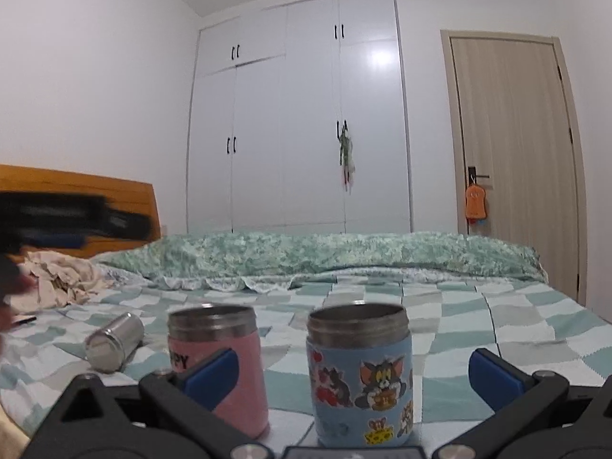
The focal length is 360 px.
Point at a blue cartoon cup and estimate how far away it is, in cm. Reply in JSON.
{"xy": [357, 345], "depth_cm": 23.8}
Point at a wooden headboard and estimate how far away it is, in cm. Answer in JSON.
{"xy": [125, 195], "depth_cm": 189.6}
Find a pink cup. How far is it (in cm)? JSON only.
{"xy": [202, 330], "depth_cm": 25.4}
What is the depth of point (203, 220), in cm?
262.6
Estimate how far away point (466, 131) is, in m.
2.186
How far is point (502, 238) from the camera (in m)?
2.197
